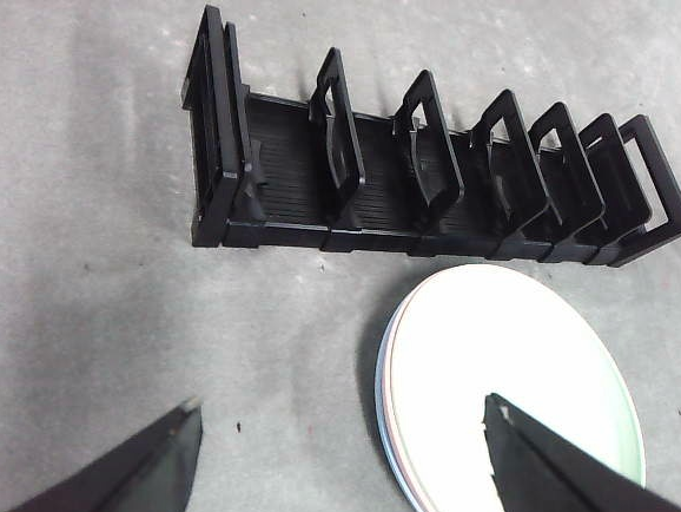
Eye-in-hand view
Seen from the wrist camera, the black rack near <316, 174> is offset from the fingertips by 2.2 centimeters left.
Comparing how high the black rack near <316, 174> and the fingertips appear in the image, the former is higher.
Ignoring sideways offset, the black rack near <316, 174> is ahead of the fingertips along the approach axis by 29.3 centimeters.
